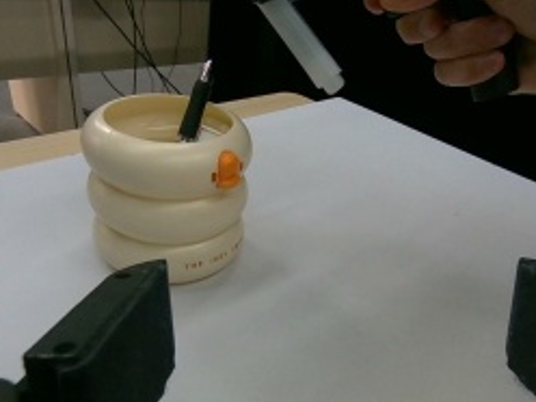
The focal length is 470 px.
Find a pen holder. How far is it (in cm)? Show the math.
Pixel: (165, 182)
Edge pixels: (87, 189), (245, 189)
Size in pixels = 245 - 87 = 158 px
Real size ≈ 9.6 cm
Distance from the camera = focal length · real size / size in pixels = 470 · 9.6 / 158 = 28.6 cm
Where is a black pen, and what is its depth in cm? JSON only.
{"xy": [191, 117], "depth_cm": 29.9}
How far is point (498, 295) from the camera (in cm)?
36.0
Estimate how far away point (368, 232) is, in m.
0.405
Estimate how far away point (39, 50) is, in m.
1.492
